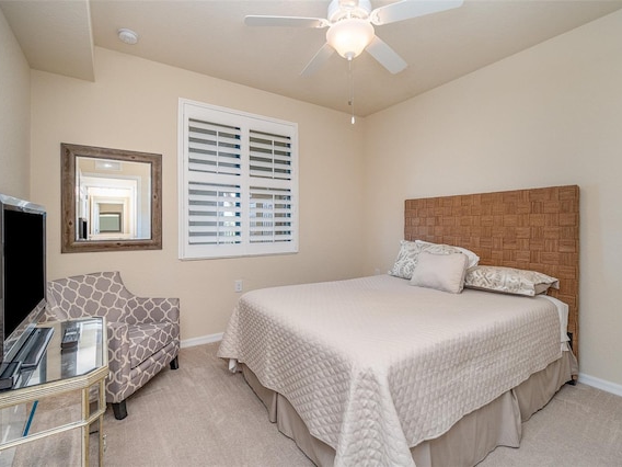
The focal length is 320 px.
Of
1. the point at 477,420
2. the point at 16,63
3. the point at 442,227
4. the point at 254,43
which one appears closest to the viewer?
the point at 477,420

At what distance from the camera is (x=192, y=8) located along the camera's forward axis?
7.27 ft

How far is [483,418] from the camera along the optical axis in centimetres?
162

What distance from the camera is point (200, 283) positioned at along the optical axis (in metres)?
3.23

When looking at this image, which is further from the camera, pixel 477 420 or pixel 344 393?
pixel 477 420

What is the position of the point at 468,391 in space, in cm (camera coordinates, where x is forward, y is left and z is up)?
(150, -75, -75)

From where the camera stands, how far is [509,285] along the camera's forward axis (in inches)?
89.9

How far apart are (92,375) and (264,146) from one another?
2.83 m

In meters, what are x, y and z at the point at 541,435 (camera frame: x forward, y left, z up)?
(1.76, -1.29, -1.13)

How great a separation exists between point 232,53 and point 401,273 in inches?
98.2

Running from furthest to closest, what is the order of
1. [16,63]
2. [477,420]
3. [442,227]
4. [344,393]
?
[442,227], [16,63], [477,420], [344,393]

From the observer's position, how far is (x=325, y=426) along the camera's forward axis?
1.37m

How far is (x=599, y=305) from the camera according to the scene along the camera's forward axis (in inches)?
90.0

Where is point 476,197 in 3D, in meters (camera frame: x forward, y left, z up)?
(2.95, -1.55, 0.33)

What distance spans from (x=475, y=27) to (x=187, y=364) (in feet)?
11.5

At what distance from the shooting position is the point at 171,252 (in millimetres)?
3077

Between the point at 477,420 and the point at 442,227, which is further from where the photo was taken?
the point at 442,227

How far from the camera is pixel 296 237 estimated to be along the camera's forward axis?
12.5ft

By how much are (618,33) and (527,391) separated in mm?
2507

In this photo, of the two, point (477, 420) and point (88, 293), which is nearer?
point (477, 420)

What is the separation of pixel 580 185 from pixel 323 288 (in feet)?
6.90

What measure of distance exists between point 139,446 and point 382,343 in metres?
1.43

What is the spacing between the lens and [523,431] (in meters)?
1.80
